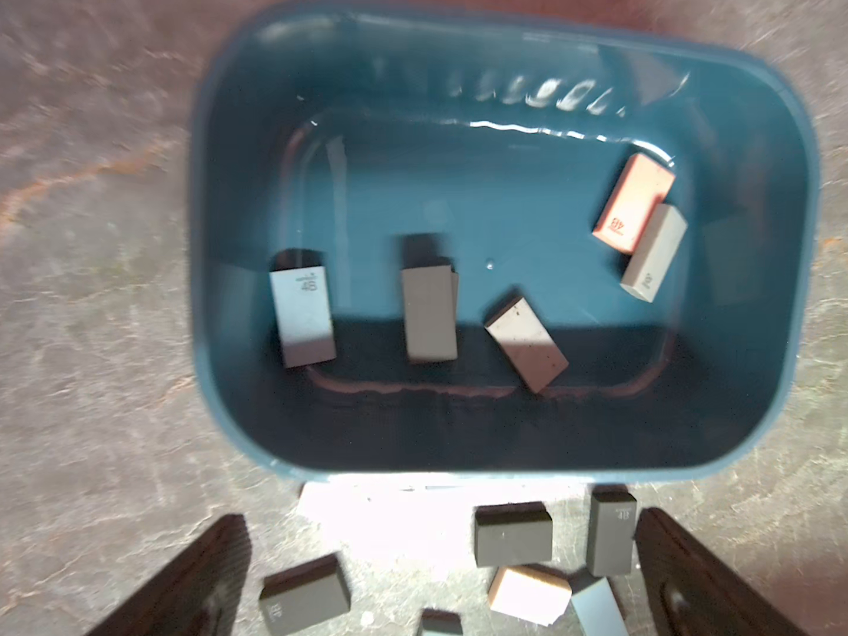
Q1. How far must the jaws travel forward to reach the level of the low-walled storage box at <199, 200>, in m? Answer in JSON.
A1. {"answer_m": 0.074}

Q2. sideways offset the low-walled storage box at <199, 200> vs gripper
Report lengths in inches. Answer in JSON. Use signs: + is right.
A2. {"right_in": -3.3}

